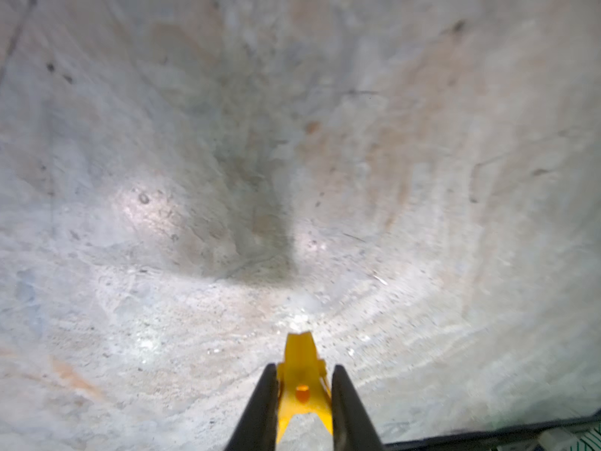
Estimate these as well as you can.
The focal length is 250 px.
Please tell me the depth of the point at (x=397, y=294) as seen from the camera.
roughly 0.148 m

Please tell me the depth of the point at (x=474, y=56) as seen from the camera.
roughly 0.097 m

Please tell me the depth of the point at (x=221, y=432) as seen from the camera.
roughly 0.166 m

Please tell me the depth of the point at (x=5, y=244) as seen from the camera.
roughly 0.086 m

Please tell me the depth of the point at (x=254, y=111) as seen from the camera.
roughly 0.086 m

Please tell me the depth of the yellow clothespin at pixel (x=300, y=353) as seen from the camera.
roughly 0.090 m

